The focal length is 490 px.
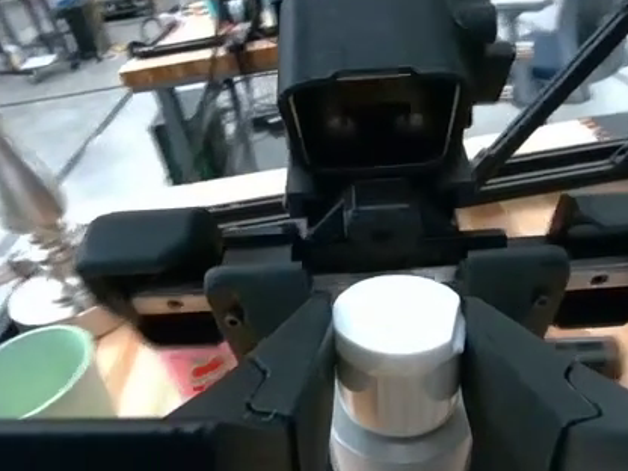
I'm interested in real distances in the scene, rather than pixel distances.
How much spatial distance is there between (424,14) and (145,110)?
13.649 feet

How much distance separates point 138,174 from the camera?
2.973 metres

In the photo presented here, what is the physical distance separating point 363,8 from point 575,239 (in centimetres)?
9.2

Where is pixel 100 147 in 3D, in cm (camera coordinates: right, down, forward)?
(-142.8, -59.3, 341.9)

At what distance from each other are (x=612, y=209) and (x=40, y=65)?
6.017 metres

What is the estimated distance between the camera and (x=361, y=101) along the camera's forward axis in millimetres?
131

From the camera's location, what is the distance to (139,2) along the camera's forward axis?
517.9 cm

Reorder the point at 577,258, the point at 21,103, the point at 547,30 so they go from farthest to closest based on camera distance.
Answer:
the point at 21,103, the point at 547,30, the point at 577,258

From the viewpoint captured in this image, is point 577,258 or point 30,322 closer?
point 577,258

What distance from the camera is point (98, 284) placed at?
15.4 cm

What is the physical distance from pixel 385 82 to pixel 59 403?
11.13 inches

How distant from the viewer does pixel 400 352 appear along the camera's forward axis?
0.085 m

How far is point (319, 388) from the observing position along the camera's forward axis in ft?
0.268

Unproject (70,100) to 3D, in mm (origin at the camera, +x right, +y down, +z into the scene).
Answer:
(-2062, -1148, 4340)

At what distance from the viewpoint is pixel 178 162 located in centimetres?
173.6

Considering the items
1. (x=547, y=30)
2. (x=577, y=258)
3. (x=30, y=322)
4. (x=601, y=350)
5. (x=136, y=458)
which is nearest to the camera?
(x=136, y=458)

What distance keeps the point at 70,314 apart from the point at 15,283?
12.6 centimetres

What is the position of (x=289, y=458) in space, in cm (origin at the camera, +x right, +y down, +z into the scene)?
(-0.3, 2.9, 6.4)

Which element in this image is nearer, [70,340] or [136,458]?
[136,458]

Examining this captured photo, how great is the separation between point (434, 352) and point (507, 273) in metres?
0.057

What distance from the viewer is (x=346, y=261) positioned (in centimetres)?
15.9

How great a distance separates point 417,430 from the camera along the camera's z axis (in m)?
0.092

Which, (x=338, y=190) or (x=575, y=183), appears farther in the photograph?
(x=575, y=183)
